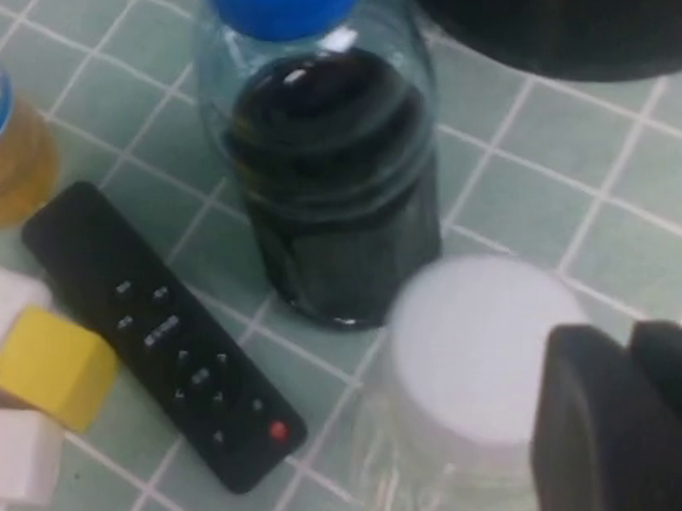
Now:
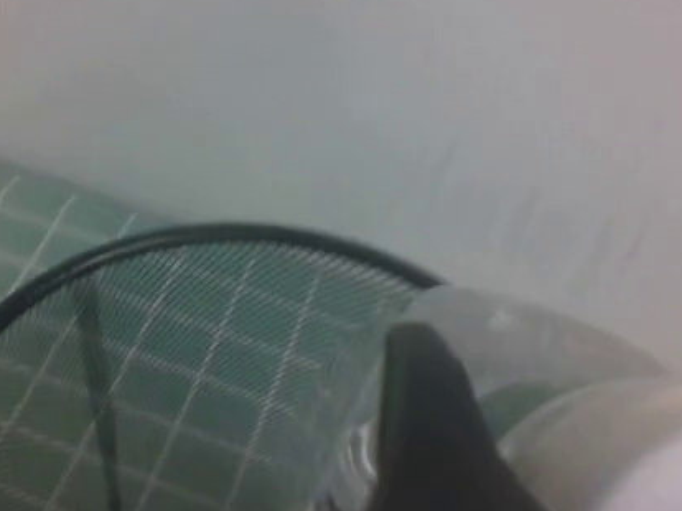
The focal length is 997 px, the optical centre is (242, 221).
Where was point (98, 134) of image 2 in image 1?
out of view
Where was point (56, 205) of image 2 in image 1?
out of view
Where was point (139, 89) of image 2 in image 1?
out of view
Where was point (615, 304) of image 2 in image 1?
out of view
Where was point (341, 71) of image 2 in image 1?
out of view
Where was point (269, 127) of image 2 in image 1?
out of view
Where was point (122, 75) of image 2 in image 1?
out of view
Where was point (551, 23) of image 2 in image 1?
out of view
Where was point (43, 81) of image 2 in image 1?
out of view
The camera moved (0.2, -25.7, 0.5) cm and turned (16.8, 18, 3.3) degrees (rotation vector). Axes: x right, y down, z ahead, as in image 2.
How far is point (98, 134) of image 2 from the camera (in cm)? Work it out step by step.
Same point in image 1: out of view, so can't triangulate
Estimated depth: about 65.6 cm
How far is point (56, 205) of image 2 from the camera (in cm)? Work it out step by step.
Same point in image 1: out of view, so can't triangulate
Estimated depth: about 77.8 cm
